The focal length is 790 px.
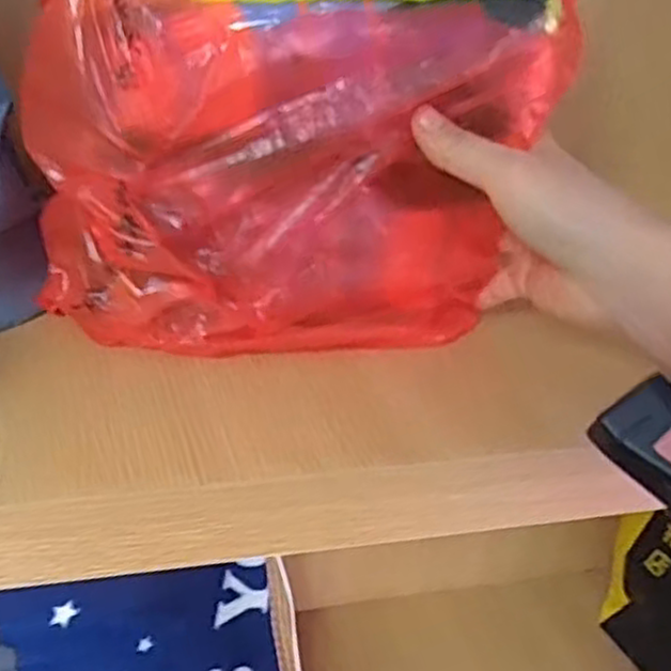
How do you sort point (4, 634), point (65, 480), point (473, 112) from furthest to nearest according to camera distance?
point (4, 634), point (473, 112), point (65, 480)

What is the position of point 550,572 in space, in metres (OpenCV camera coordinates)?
(0.216, 0.240, 0.810)

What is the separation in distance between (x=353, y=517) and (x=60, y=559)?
122 mm

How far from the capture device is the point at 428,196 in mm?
423

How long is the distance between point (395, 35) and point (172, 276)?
0.145m

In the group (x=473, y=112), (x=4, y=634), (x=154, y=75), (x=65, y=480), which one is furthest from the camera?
(x=4, y=634)

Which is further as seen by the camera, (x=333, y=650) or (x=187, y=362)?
(x=333, y=650)

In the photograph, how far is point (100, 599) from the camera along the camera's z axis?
2.021 ft

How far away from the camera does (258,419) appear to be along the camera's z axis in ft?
1.150

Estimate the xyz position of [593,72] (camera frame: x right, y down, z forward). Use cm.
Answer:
(20.7, -21.3, 69.2)

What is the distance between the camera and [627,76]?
27.12 inches

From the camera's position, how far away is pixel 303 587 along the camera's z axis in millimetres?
732

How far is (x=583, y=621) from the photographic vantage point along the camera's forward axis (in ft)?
2.549

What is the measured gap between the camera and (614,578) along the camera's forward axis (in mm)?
810

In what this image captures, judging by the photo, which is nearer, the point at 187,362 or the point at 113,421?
the point at 113,421

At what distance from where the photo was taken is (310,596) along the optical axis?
0.735 m

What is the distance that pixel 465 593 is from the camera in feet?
2.568

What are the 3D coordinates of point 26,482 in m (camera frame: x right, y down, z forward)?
(-0.120, 0.057, 0.292)

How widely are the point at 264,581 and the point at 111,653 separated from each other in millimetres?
137

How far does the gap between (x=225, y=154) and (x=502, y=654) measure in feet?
1.806

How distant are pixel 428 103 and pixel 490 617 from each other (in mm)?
548

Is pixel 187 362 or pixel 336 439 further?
pixel 187 362

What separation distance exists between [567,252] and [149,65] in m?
0.191
